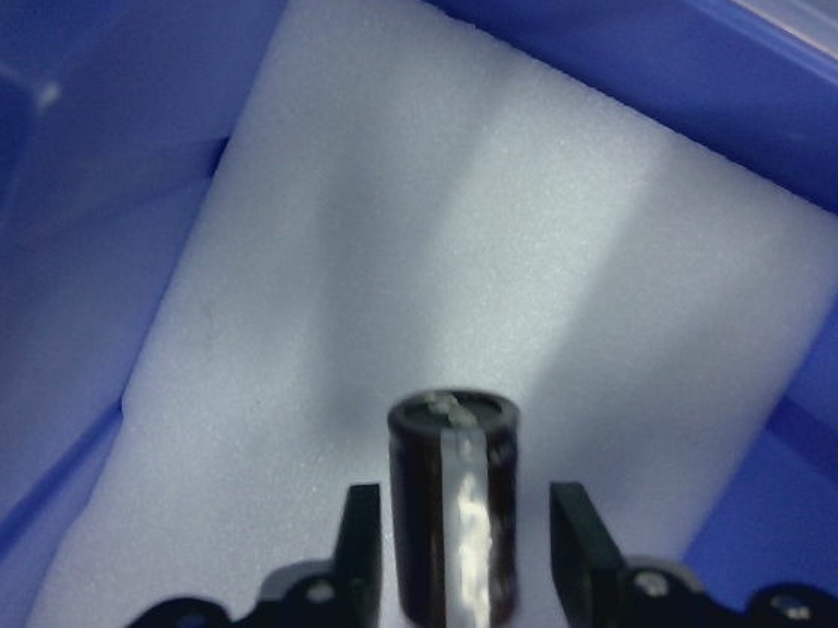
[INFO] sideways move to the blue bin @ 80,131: Left 6 cm
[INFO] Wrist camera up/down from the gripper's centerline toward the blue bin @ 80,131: Up
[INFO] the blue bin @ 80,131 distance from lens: 11 cm
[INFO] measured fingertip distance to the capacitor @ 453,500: 1 cm
